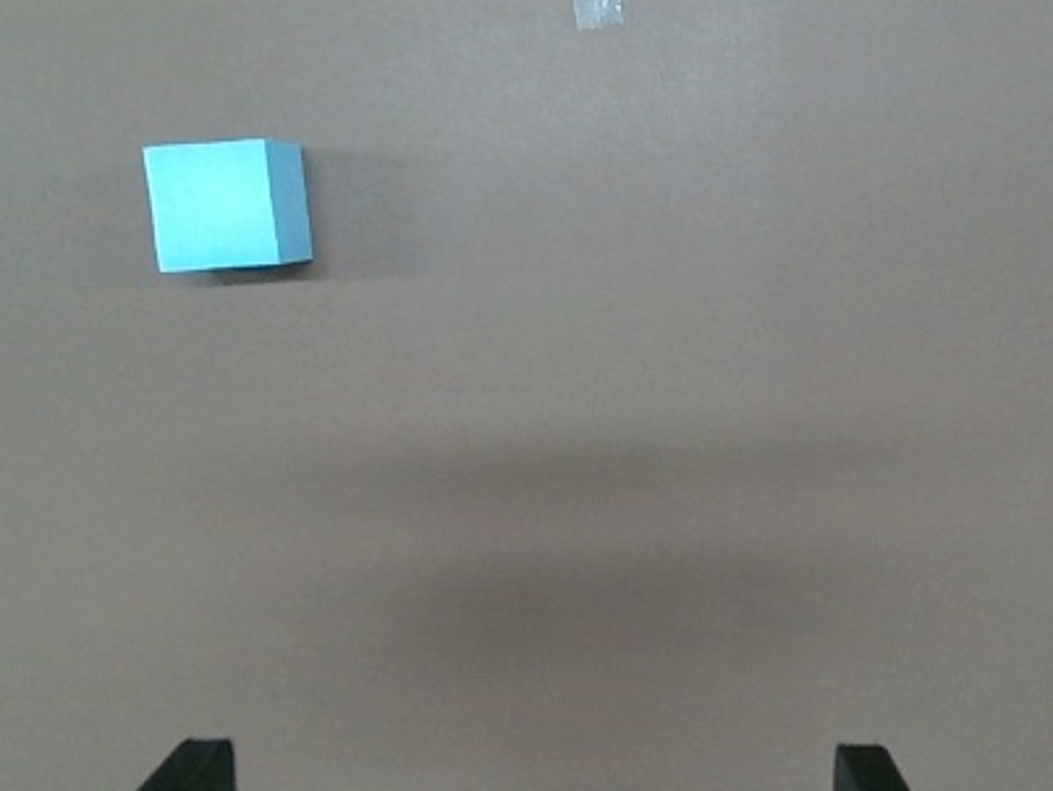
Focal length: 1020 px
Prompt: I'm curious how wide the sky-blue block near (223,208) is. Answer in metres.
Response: 0.077m, roughly.

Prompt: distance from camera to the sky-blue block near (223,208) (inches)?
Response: 19.5in from the camera.

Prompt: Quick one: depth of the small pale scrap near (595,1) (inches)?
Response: That's 20.6in.

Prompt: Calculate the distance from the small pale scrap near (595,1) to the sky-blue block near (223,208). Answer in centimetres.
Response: My estimate is 21.5cm.

